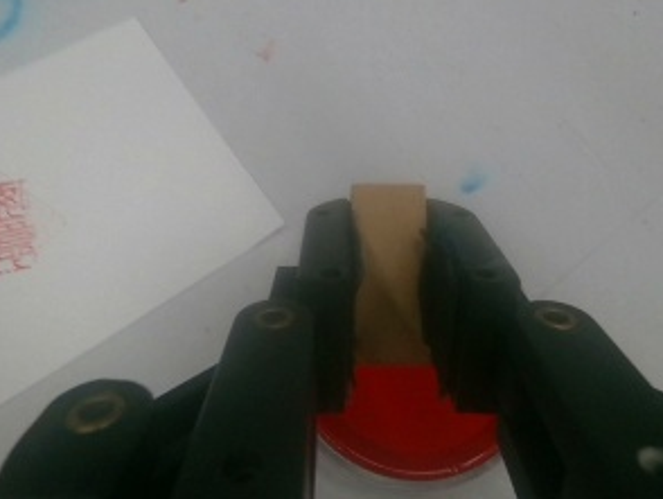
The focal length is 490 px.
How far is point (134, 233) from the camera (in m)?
0.161
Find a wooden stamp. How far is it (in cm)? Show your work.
Position in the image: (389, 263)
Endpoints: (388, 183), (393, 361)
Size in pixels = sqrt((393 - 388)^2 + (361 - 183)^2) = 178 px
Physical size: about 3.7 cm
Distance = focal length * physical size / size in pixels = 490 * 3.7 / 178 = 10.2 cm
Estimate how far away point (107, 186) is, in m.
0.166
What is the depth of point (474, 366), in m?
0.079
